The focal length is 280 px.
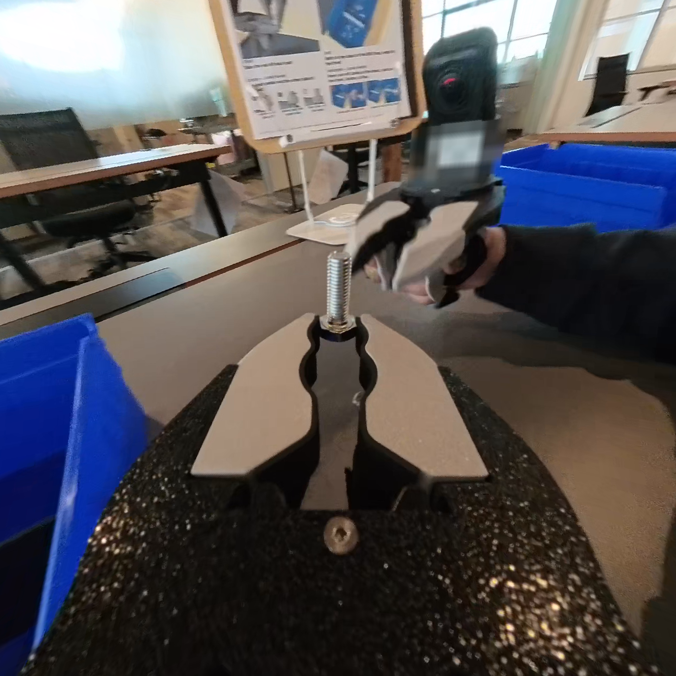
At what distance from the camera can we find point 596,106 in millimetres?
2896

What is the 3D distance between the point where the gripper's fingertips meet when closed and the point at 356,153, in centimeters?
279.9

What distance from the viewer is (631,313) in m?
0.235

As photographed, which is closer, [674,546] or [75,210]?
[674,546]

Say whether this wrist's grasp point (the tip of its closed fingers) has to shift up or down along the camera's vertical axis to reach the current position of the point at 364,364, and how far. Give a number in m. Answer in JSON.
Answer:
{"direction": "down", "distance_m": 0.019}

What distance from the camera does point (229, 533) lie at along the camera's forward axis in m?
0.050

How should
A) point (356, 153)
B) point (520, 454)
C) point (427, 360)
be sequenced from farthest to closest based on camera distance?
point (356, 153)
point (427, 360)
point (520, 454)

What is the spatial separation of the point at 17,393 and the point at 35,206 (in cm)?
155.5

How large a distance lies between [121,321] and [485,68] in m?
0.473

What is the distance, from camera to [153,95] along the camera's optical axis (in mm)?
2897

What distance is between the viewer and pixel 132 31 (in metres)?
2.622

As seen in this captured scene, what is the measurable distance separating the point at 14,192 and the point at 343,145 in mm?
2541

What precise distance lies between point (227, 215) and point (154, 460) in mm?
2462

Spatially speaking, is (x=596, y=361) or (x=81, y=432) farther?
(x=596, y=361)

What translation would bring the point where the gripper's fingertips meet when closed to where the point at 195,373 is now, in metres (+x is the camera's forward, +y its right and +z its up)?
(0.157, -0.151, -0.046)

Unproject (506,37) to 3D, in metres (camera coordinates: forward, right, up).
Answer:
(4.589, 2.732, 4.868)

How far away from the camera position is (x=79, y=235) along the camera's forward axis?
180.2 cm

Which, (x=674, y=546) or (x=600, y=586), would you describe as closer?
(x=600, y=586)

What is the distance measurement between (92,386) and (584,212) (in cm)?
54.3

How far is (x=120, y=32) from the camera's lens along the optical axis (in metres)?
2.582

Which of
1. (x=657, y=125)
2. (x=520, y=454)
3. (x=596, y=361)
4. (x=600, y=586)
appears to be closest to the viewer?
(x=600, y=586)

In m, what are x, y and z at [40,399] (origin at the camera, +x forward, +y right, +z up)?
(0.217, -0.228, -0.047)

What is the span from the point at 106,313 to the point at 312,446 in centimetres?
48.6

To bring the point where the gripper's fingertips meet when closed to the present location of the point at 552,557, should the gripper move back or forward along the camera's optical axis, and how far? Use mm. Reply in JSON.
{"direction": "back", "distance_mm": 93}

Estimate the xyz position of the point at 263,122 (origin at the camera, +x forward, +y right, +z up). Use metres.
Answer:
(0.474, -0.124, 0.360)

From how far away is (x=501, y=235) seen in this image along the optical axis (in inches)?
10.06

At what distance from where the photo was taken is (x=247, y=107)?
18.27 inches
